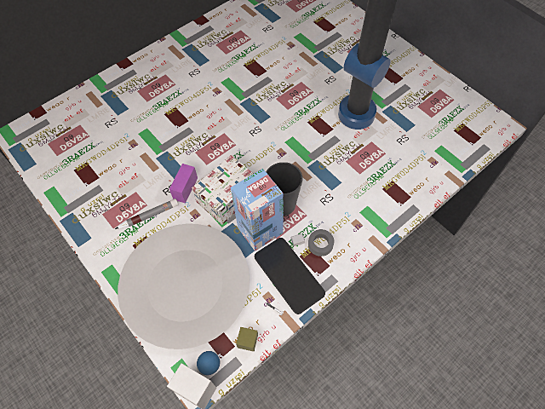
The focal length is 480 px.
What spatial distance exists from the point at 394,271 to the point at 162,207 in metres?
0.90

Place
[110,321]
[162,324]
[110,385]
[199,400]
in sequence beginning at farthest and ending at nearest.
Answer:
[110,321] → [110,385] → [162,324] → [199,400]

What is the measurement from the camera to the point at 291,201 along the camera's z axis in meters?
1.00

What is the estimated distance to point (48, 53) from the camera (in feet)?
3.75

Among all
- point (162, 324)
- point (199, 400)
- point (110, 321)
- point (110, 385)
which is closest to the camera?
point (199, 400)

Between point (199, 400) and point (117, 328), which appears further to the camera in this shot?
point (117, 328)

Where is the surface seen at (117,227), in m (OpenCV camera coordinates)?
(-0.334, 0.049, 1.047)

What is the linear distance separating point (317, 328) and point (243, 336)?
2.245 ft

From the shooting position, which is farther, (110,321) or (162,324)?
(110,321)

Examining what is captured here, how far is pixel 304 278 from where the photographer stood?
985mm

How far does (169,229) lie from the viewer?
40.79 inches

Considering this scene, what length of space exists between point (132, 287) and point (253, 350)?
27.6 cm

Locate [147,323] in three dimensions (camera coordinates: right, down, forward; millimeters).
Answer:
(-242, 231, 944)

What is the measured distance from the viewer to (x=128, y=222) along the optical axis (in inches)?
41.16

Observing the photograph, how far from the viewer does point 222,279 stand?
992 millimetres

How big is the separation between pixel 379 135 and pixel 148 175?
55.5cm

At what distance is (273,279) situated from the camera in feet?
3.23

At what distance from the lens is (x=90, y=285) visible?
1.63 metres

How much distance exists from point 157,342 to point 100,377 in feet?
2.28

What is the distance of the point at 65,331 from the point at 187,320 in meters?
0.80

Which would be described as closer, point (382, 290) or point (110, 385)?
point (110, 385)

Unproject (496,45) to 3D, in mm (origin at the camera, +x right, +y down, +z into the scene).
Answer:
(516, -364, 1100)

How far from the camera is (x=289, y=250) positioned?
3.333 feet
